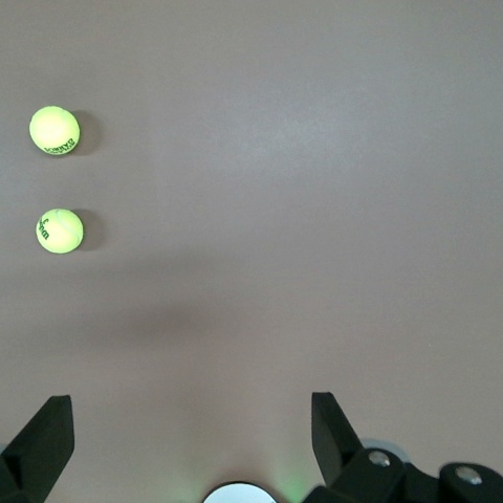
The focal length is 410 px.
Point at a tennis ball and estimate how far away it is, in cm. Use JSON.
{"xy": [55, 128], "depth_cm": 56.6}
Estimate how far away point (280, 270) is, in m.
0.66
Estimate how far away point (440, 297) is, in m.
0.66
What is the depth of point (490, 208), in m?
0.64
